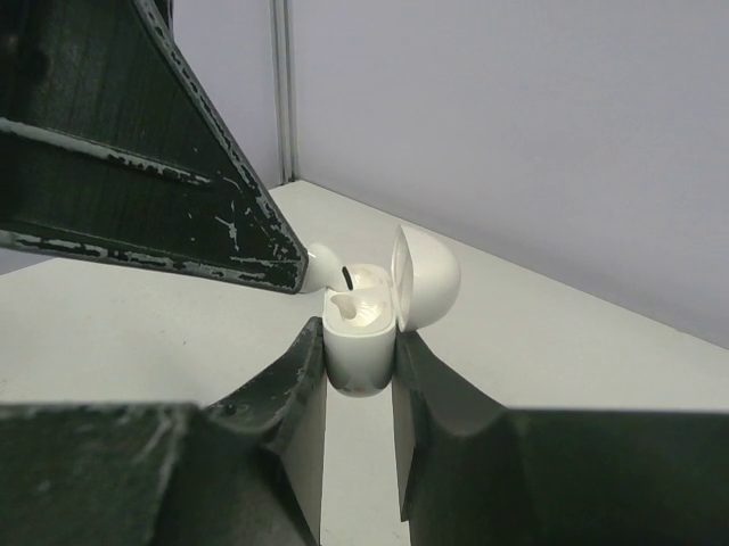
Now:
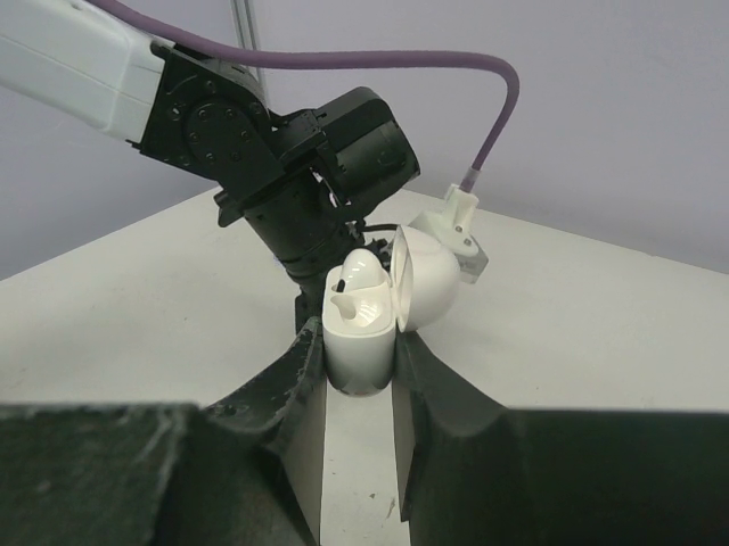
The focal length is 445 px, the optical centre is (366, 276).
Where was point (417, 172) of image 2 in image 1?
moved
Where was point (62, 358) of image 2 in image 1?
[47, 373]
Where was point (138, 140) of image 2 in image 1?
moved
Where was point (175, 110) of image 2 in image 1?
moved
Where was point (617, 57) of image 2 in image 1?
[665, 124]
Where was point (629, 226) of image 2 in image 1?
[656, 297]
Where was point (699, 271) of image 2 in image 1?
out of view
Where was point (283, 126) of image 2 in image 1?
moved
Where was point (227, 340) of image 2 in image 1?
[225, 374]
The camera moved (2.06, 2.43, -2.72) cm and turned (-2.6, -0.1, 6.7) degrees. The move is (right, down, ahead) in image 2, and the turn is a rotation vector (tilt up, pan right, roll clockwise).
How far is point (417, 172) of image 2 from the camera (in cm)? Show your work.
Same point in image 1: it moved, so can't triangulate
Depth ≈ 29.9 cm
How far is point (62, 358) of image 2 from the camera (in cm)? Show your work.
Same point in image 1: (47, 373)
Lens distortion: small
Corrected for the turn = (47, 373) rotated by (2.6, 0.1, -6.7) degrees = (64, 388)
Disparity in y = 388 - 358 = 30 px
Pixels from centre = 388 - 276 = 112 px
Depth = (focal length × move down - pixels from centre × move ahead) / disparity = (445 × 2.43 - 112 × (-2.72)) / 30 = (1081.35 - (-304.64)) / 30 = 1385.99 / 30 = 46.2 cm
